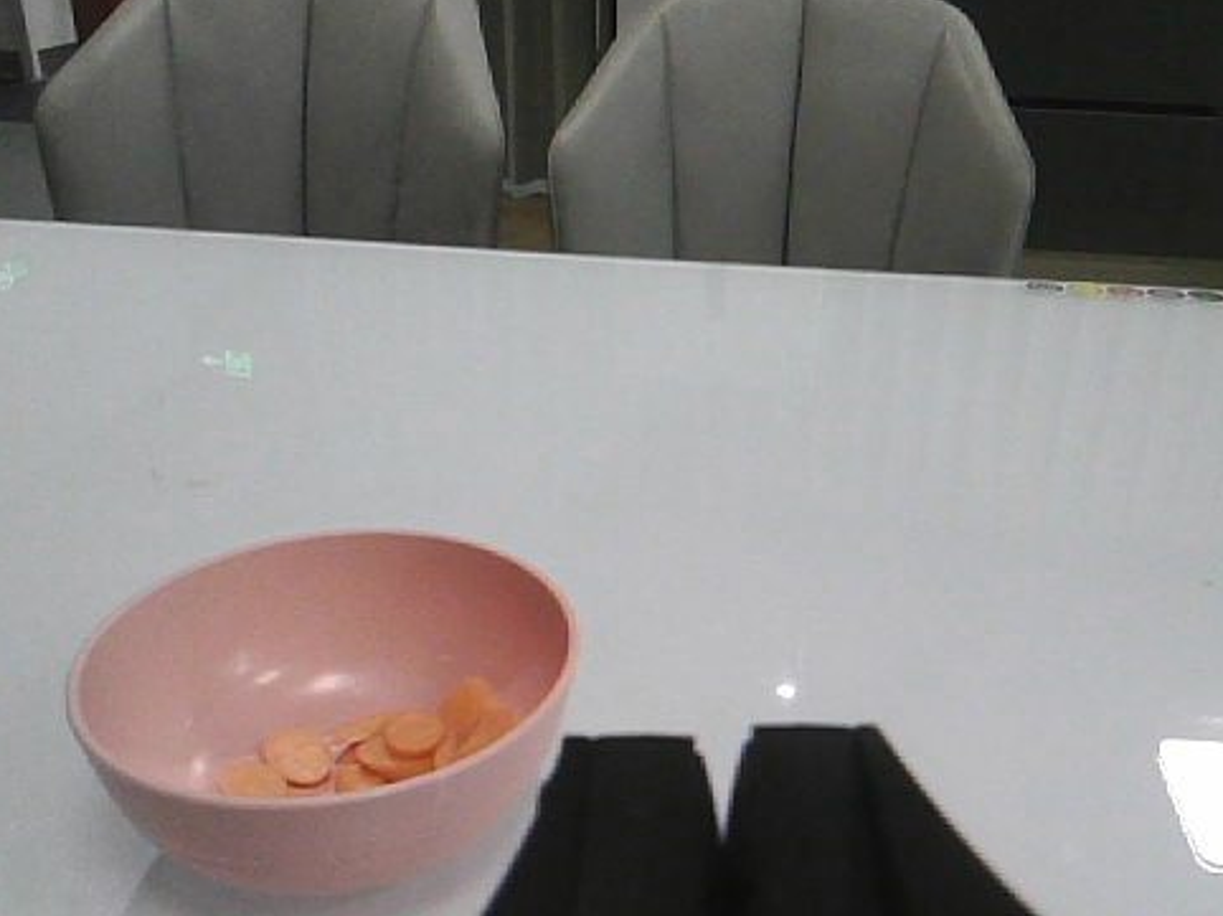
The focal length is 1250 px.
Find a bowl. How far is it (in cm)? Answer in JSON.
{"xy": [320, 628], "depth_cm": 40.9}
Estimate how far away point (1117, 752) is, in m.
0.417
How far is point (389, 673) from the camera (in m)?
0.410
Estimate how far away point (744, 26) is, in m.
1.305
